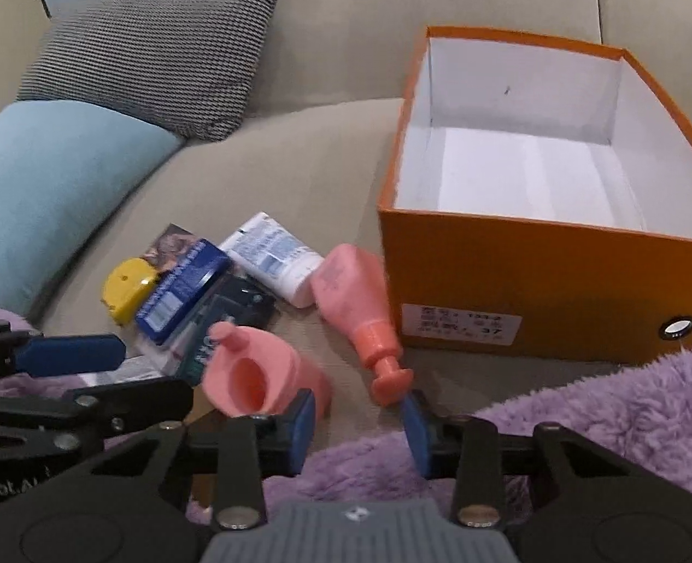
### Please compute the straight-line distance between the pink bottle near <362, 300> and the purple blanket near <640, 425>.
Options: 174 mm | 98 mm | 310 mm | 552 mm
174 mm

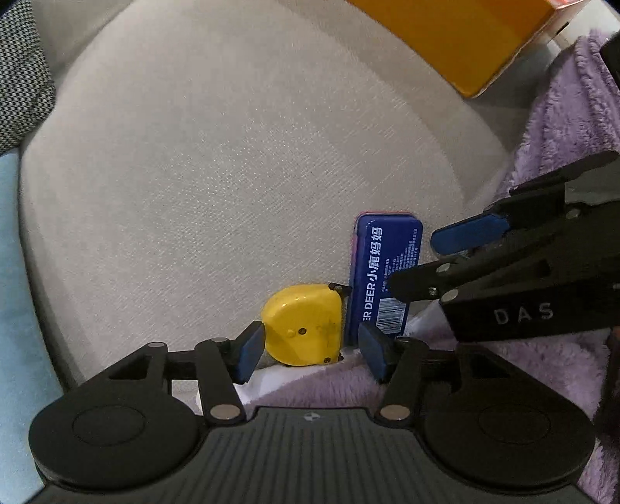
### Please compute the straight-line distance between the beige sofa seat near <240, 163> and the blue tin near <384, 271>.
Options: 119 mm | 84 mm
119 mm

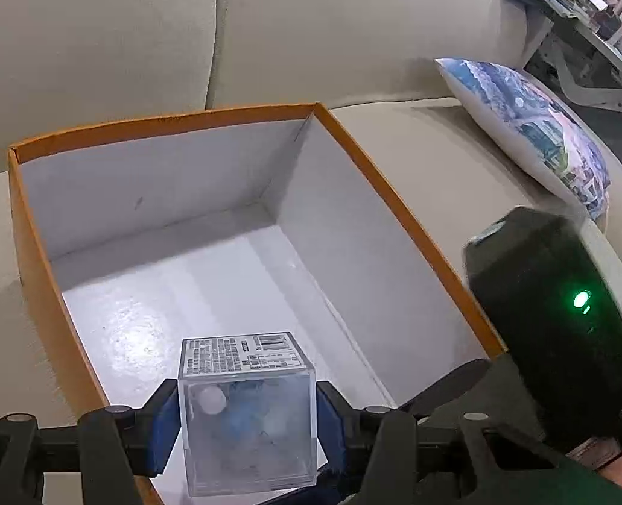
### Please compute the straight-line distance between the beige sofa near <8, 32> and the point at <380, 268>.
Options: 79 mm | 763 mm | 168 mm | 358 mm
358 mm

